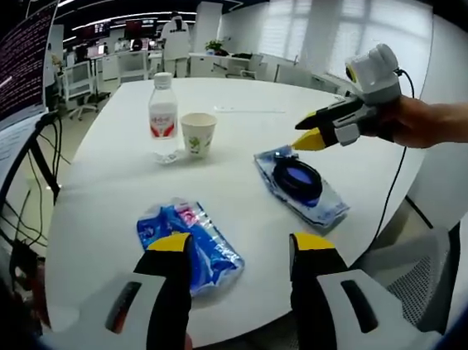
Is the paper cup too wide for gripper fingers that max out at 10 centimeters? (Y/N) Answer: N
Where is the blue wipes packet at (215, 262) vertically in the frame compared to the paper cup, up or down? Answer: down
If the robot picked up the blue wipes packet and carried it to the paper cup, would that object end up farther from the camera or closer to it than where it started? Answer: farther
